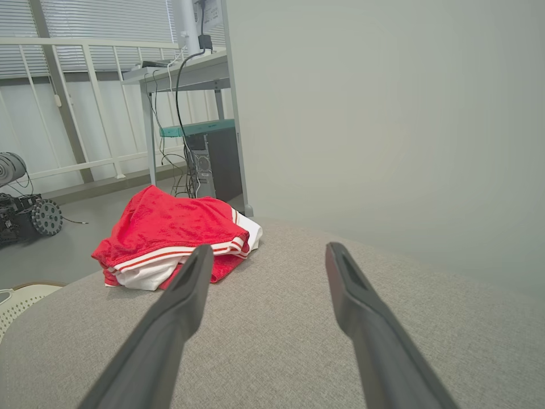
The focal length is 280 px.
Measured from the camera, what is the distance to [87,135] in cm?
204.1

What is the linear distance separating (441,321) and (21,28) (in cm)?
254.1

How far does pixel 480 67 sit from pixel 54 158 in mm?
2389

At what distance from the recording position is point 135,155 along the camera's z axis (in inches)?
88.24

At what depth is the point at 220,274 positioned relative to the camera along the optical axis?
360mm

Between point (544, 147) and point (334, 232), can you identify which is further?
point (334, 232)

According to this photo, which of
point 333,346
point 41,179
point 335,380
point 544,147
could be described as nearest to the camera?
point 335,380

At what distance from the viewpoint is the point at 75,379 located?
244mm

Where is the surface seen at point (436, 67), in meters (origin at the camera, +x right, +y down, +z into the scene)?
(0.302, -0.250, 0.533)

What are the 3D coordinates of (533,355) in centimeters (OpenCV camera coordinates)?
(21.9, 12.6, 22.1)

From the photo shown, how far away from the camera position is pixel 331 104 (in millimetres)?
693

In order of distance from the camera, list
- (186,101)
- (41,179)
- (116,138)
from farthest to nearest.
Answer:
1. (186,101)
2. (116,138)
3. (41,179)

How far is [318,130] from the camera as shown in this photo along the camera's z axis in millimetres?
736

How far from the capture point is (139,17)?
7.101ft

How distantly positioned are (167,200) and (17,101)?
6.876ft

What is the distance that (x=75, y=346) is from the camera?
282 millimetres

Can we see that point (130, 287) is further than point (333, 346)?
Yes

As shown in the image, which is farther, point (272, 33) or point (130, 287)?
point (272, 33)

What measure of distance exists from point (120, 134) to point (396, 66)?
216.4 centimetres

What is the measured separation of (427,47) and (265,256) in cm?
48.6

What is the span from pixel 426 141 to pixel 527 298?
35.5 cm

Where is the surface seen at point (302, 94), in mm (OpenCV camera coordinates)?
(75, -282, 741)

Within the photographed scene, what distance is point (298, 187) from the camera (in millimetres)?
833
